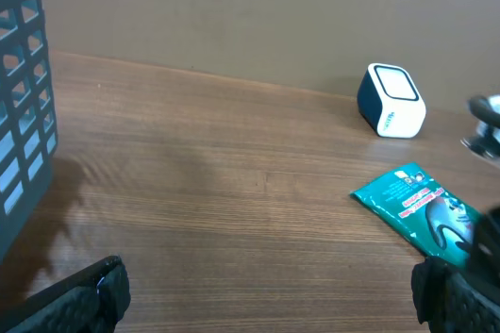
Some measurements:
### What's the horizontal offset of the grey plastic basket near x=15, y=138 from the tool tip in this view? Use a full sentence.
Relative to the jaws, the side-to-side position of the grey plastic basket is 19.7 cm to the left.

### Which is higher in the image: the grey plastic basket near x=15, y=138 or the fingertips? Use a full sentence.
The grey plastic basket near x=15, y=138 is higher in the image.

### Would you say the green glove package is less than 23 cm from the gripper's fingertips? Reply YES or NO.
NO

